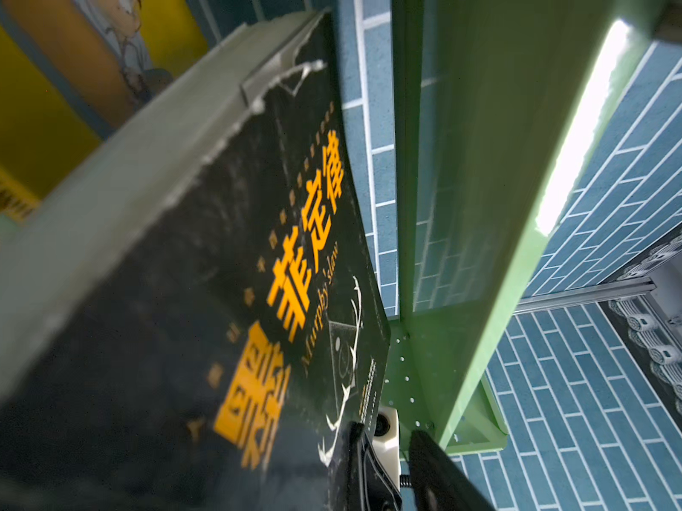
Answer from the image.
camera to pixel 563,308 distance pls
84.7 cm
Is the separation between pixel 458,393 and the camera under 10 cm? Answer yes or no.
no
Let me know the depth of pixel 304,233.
8.5 cm
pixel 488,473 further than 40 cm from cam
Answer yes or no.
yes
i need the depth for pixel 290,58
7.2 cm
